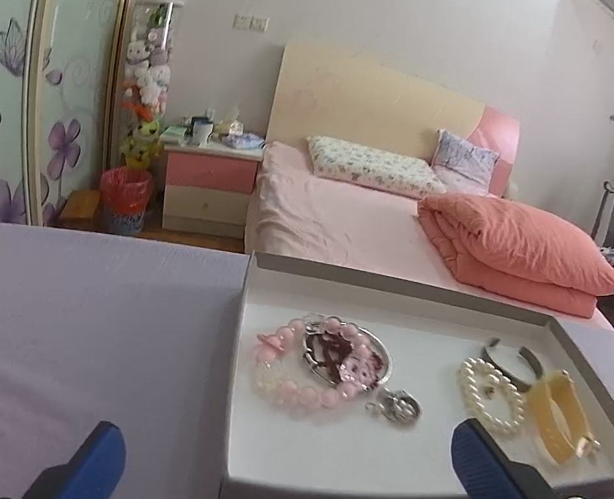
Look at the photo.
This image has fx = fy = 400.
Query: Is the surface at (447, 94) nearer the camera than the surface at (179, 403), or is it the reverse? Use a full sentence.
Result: Of the surface at (447, 94) and the surface at (179, 403), the lower depth value goes to the surface at (179, 403).
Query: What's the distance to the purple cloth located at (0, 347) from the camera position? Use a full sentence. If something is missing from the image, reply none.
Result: The distance between the lens and the purple cloth located at (0, 347) is 0.202 m.
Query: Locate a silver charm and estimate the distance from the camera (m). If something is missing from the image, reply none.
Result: (398, 408), 0.243 m
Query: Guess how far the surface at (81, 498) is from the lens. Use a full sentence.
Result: Judging by eye, the surface at (81, 498) is 0.065 m from the camera.
